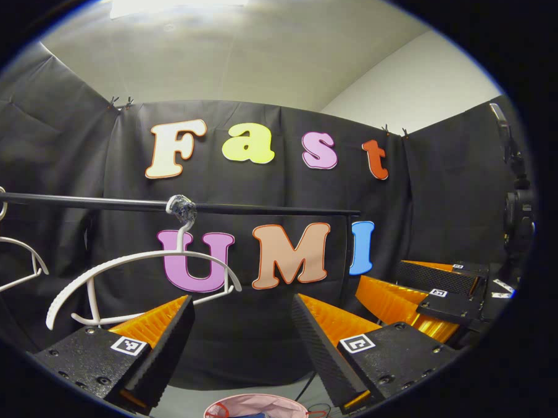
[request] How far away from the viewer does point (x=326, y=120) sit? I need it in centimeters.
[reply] 95 cm
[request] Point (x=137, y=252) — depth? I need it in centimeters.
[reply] 62 cm
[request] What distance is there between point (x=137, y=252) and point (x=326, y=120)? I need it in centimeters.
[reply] 115 cm
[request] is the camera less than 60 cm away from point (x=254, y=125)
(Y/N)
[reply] N
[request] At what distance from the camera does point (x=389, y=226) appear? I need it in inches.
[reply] 35 in
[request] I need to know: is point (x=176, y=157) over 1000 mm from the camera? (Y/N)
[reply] N
